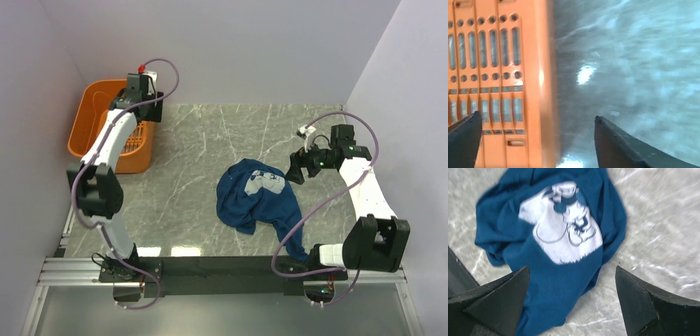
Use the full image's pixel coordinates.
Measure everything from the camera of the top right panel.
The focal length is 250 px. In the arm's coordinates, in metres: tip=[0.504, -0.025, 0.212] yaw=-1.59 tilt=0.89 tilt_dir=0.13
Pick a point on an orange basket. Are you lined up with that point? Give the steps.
Orange basket: at (459, 64)
Going straight down, the gripper lands at: (551, 112)
Offset right in the picture: about -0.154 m
Offset up in the picture: about 0.053 m
Picture right, in the arm's axes = (cos(yaw), sin(yaw)) = (cos(-1.59), sin(-1.59)) = (-0.019, -1.000)
Picture up, in the arm's axes = (-sin(yaw), cos(yaw)) = (1.000, -0.019)
Move = offset right * picture right + offset up * picture up = -0.154 * (-0.019, -1.000) + 0.053 * (1.000, -0.019) = (0.056, 0.153) m
Goal = tip + move = (0.504, -0.025) + (0.056, 0.153) = (0.560, 0.128) m
Length of the move = sqrt(0.056^2 + 0.153^2) = 0.163 m
Lined up (within 0.02 m)? 0.163 >= 0.02, so no
